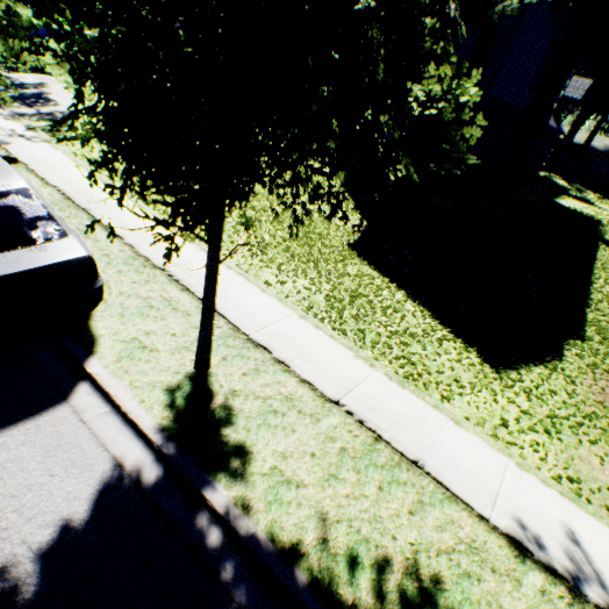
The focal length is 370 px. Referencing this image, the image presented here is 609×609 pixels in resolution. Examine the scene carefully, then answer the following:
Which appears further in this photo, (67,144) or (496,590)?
(67,144)

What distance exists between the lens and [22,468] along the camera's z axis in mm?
3519

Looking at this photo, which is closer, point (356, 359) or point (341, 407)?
point (341, 407)

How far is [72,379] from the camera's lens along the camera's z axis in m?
4.52

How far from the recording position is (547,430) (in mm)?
5737

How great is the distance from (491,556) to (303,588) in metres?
2.09

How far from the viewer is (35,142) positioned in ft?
34.7

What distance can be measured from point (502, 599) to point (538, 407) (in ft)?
12.3

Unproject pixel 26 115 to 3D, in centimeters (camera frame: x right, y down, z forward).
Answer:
(-894, -603, 1258)

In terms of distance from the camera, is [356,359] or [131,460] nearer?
[131,460]

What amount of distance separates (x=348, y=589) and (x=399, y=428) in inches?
86.2

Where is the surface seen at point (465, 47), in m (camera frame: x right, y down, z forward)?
(4.94, -7.84, 11.74)

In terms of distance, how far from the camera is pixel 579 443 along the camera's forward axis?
574 centimetres

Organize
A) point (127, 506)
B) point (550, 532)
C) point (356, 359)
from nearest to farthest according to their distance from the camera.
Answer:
point (127, 506)
point (550, 532)
point (356, 359)

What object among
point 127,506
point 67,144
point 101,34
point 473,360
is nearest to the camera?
point 101,34

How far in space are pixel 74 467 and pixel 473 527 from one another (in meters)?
4.26

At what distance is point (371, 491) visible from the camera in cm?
406

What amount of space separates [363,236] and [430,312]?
11.3 feet

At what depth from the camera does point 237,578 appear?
3162 mm

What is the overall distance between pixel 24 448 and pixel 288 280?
520cm

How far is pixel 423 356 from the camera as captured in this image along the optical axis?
6.76 m

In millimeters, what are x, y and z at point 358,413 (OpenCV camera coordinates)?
(748, 1509, 5027)

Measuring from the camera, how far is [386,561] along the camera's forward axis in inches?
136
